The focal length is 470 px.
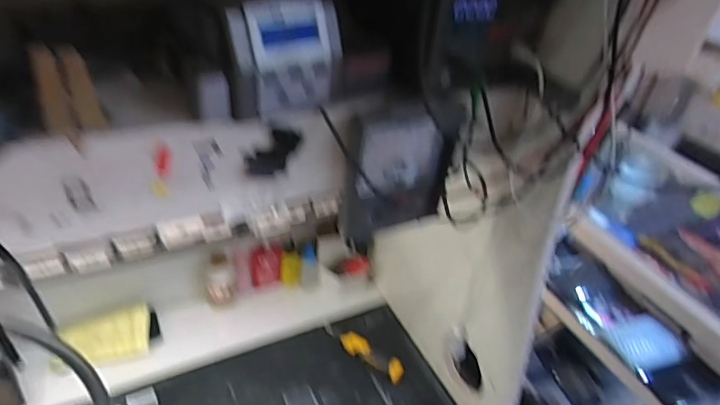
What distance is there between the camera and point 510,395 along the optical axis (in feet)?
2.213

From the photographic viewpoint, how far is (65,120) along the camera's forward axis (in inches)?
13.30

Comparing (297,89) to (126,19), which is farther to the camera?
(126,19)

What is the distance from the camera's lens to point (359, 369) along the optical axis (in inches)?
32.06

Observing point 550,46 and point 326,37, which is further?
point 550,46

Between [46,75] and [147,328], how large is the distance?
58.4 cm

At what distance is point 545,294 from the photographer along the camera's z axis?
921 mm

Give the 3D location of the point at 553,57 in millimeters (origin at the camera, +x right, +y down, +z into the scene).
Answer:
(191, -143, 463)

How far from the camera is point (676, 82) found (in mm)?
980

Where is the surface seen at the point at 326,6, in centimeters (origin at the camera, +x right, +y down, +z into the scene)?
(-2.7, -16.1, 38.6)

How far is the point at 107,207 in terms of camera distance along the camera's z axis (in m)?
0.387

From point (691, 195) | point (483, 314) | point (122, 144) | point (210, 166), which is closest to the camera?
point (122, 144)

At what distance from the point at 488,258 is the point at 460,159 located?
184mm

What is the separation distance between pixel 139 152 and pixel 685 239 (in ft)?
2.602

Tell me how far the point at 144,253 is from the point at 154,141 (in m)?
0.330

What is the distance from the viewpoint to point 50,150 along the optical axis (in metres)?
0.342

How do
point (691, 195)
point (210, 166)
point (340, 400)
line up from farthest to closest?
point (691, 195)
point (340, 400)
point (210, 166)

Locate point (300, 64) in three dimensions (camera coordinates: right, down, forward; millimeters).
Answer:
(-49, -114, 387)

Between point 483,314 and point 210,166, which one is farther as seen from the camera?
point 483,314

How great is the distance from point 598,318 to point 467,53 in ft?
2.136

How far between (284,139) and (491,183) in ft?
0.925

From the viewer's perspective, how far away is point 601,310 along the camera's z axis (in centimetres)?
87.6

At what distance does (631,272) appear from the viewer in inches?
28.71
